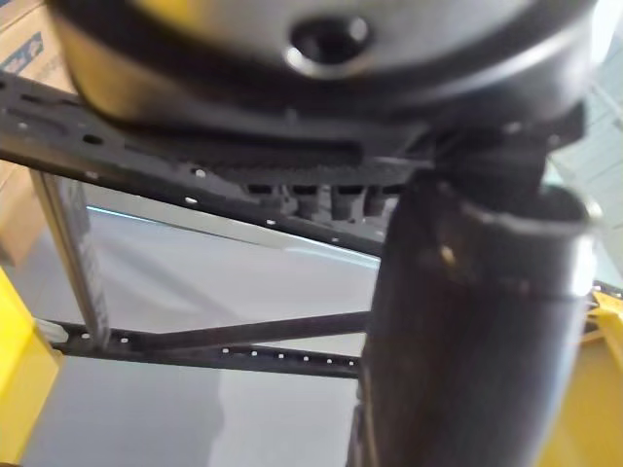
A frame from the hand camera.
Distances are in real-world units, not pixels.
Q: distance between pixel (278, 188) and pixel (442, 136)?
4.2 cm
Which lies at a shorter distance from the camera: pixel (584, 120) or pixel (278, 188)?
pixel (584, 120)
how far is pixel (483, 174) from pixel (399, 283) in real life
2.5 cm
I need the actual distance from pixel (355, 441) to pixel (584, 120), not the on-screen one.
9.0 cm
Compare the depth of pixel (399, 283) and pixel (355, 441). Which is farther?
pixel (355, 441)
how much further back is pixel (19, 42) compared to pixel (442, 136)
33.6 cm
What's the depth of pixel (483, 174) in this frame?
5.2 cm
